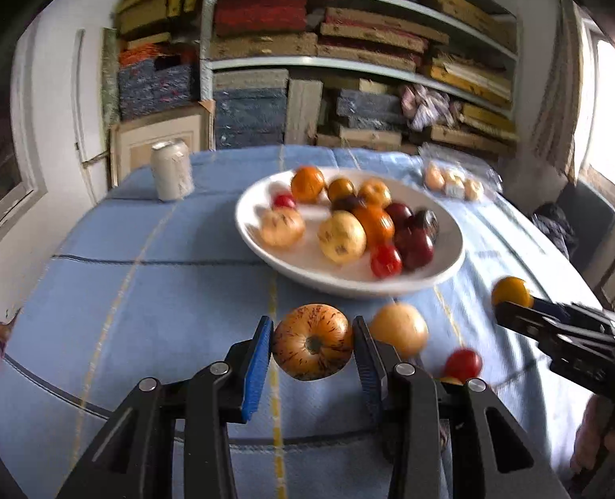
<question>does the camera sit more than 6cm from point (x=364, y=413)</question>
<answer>yes</answer>
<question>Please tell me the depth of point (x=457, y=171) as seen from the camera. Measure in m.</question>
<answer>Roughly 0.439m from the viewpoint.</answer>
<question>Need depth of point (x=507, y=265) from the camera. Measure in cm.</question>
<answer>25.7cm or so.</answer>
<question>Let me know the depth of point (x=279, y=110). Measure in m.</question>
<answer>1.144m from the camera.</answer>
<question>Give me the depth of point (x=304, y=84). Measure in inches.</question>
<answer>About 42.2in from the camera.</answer>
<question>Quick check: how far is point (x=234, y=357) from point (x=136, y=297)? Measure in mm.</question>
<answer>173mm</answer>
